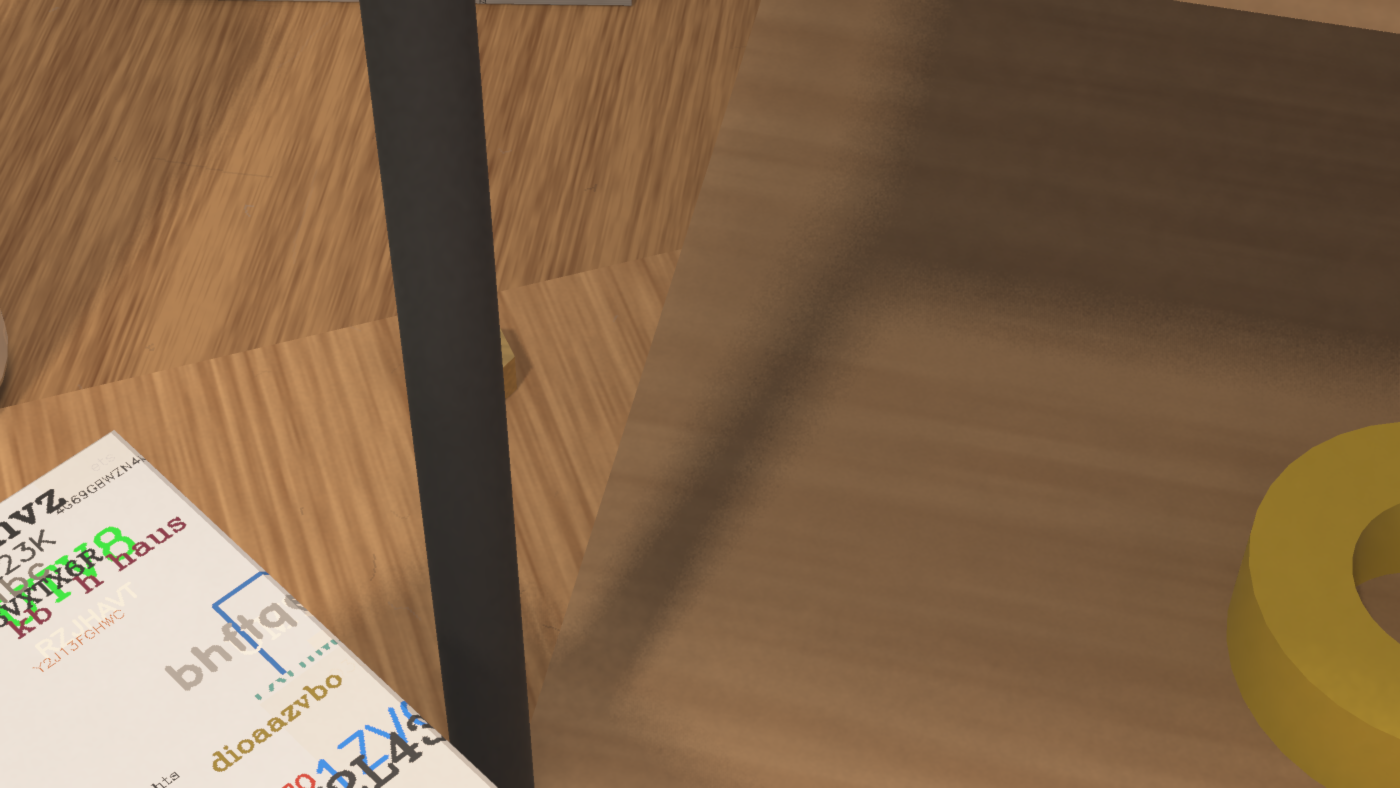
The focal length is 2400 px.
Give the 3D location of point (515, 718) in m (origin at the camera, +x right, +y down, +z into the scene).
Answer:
(-0.025, 0.043, 0.320)

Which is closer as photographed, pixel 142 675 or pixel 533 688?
pixel 142 675

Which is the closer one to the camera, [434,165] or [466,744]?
[434,165]

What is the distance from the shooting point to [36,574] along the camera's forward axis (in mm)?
259

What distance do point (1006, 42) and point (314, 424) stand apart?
15.5 centimetres

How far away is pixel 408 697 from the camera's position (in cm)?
36.7

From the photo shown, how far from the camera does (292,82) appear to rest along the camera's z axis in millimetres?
463

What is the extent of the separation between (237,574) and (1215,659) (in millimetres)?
169

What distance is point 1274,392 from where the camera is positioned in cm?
40.3

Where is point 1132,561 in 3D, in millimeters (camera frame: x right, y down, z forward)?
(68, 26, 379)

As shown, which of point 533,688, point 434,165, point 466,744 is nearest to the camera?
point 434,165

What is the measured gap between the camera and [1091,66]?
18.01 inches

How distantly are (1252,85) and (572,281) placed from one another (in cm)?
13.6

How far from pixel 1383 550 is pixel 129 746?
208mm

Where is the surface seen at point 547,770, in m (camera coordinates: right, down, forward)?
(-0.022, 0.055, 0.353)

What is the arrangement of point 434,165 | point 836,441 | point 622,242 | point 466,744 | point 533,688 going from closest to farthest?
1. point 434,165
2. point 466,744
3. point 533,688
4. point 836,441
5. point 622,242

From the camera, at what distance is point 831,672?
0.36m

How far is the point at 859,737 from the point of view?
357 mm

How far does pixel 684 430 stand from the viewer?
15.60 inches

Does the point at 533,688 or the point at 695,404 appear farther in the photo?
the point at 695,404

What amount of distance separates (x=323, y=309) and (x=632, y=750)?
112 millimetres

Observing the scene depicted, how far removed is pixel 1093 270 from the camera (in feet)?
1.38

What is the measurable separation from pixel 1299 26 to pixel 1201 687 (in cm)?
16.0
